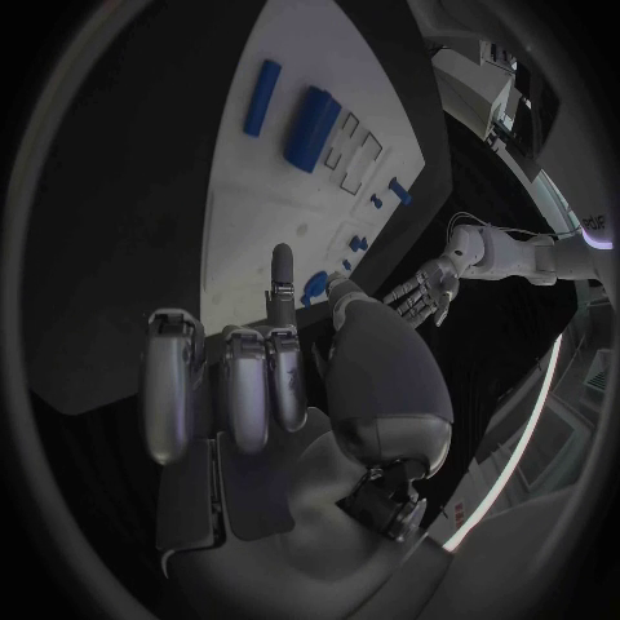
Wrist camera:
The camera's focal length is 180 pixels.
In terms of distance to the camera, which is greater: pixel (444, 309) or pixel (390, 238)? Answer in a sentence.
=> Between pixel (390, 238) and pixel (444, 309), the one that lies farther from the camera is pixel (390, 238).
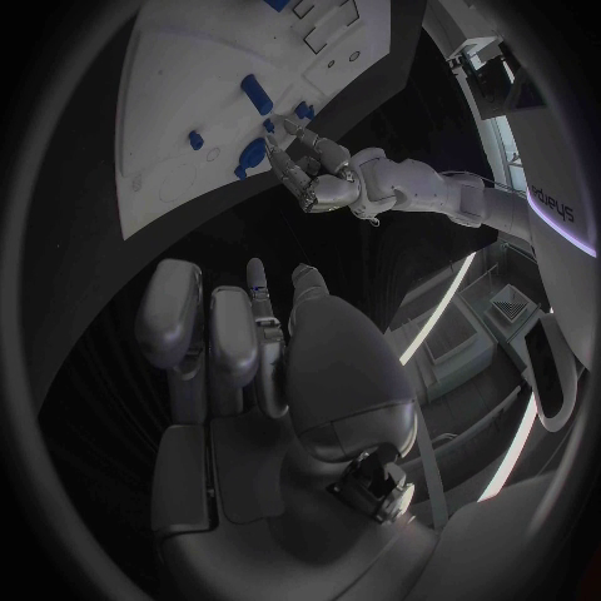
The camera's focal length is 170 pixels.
In terms of distance to the camera, which is greater: pixel (385, 241) or pixel (428, 369)? Answer in a sentence.
=> Between pixel (428, 369) and pixel (385, 241), the one that lies farther from the camera is pixel (428, 369).
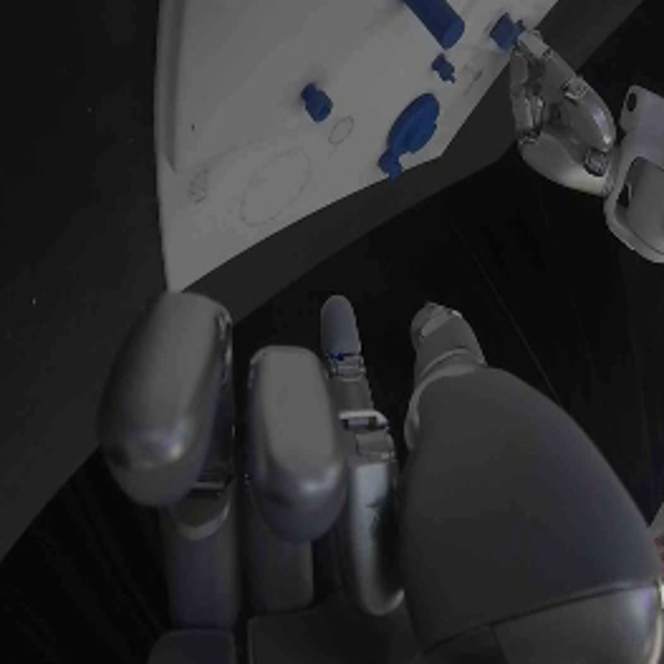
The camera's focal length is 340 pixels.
In terms of distance to the camera, which is greater: pixel (183, 122) or pixel (612, 392)? Answer in a sentence.
=> Between pixel (612, 392) and pixel (183, 122), the one that lies farther from the camera is pixel (612, 392).
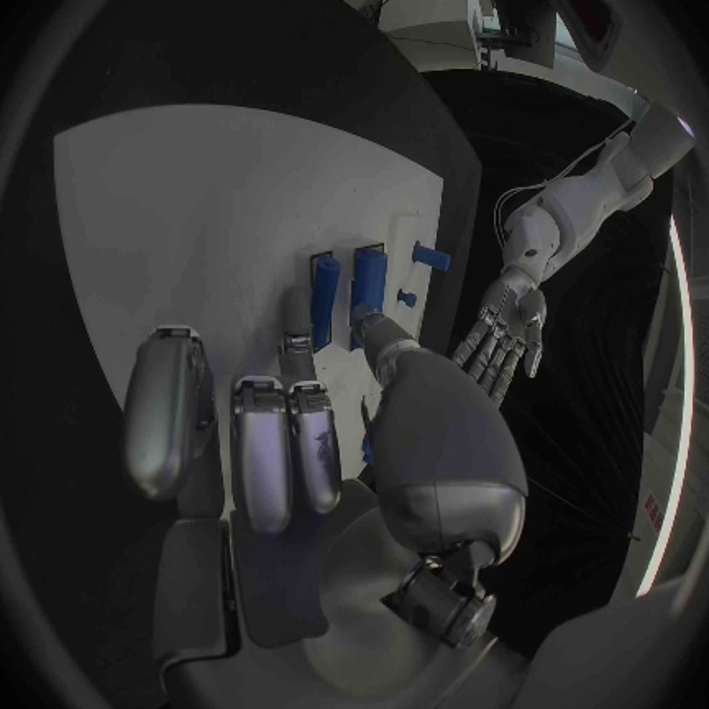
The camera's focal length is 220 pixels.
In terms of distance to the camera, which is greater: pixel (355, 243) or pixel (493, 137)? Answer in a sentence.
=> Between pixel (493, 137) and pixel (355, 243), the one that lies farther from the camera is pixel (493, 137).
